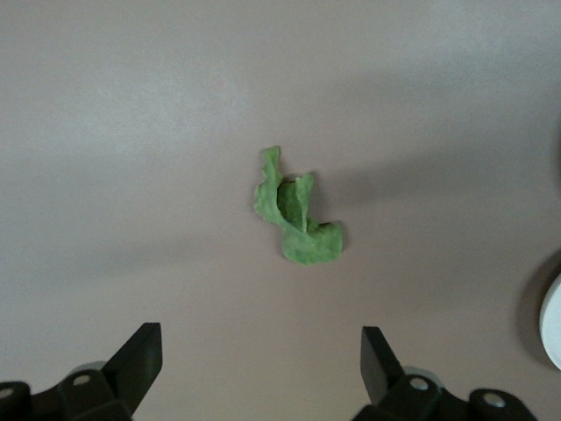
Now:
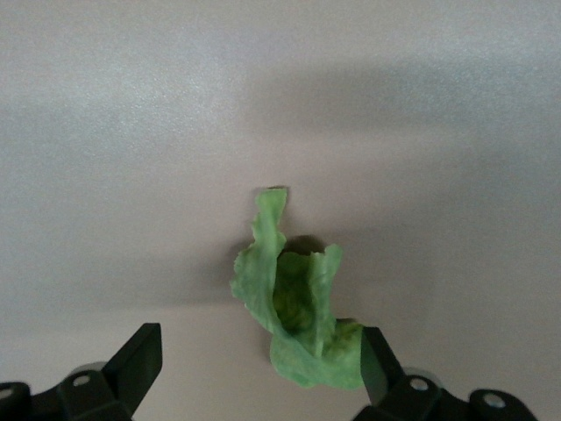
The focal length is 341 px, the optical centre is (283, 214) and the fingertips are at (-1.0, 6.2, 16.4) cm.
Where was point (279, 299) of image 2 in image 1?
[281, 207]
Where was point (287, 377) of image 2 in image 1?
[294, 259]
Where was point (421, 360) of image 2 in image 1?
[373, 245]
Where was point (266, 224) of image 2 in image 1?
[269, 167]
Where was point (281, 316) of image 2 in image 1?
[283, 215]
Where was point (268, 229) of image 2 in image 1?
[271, 168]
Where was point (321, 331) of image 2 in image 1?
[305, 217]
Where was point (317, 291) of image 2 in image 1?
[300, 197]
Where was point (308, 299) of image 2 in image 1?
[296, 204]
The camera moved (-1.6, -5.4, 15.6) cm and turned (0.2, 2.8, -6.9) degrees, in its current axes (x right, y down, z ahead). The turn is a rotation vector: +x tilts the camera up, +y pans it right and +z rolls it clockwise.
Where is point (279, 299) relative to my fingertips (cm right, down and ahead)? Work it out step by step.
Same point in image 1: (281, 207)
Lens distortion: small
Without the rotation = (281, 207) rotated by (-0.2, -2.8, 6.9) degrees = (265, 207)
Parallax in y = 207 - 299 = -92 px
Pixels from centre = 207 - 214 = -7 px
Depth = (focal length × move down - pixels from centre × move ahead) / parallax = (341 × (-5.4) - (-7) × 15.6) / (-92) = (-1841.4 - (-109.2)) / (-92) = -1732.2 / (-92) = 18.8 cm
Right of the camera = (x - centre x) × depth / focal length = (279 - 283) × 18.8 / 341 = -0.2 cm
Down from the camera = (y - centre y) × depth / focal length = (299 - 214) × 18.8 / 341 = 4.7 cm
From the fingertips = (right, down, depth) - fingertips = (-0.2, 4.7, 18.8) - (-1.0, 6.2, 16.4) = (0.8, -1.5, 2.4) cm
Would the fingertips close on that exact spot? no
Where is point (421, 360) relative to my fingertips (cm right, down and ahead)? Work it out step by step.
Same point in image 1: (373, 245)
Lens distortion: small
Without the rotation = (373, 245) rotated by (-0.2, -2.8, 6.9) degrees = (351, 255)
Parallax in y = 255 - 360 = -105 px
Pixels from centre = 255 - 214 = 41 px
Depth = (focal length × move down - pixels from centre × move ahead) / parallax = (341 × (-5.4) - 41 × 15.6) / (-105) = (-1841.4 - 639.6) / (-105) = -2481 / (-105) = 23.6 cm
Right of the camera ≈ 9.6 cm
Down from the camera ≈ 10.3 cm
From the fingertips = (right, down, depth) - fingertips = (9.6, 10.3, 23.6) - (-1.0, 6.2, 16.4) = (10.6, 4.1, 7.2) cm
Would the fingertips close on that exact spot? no
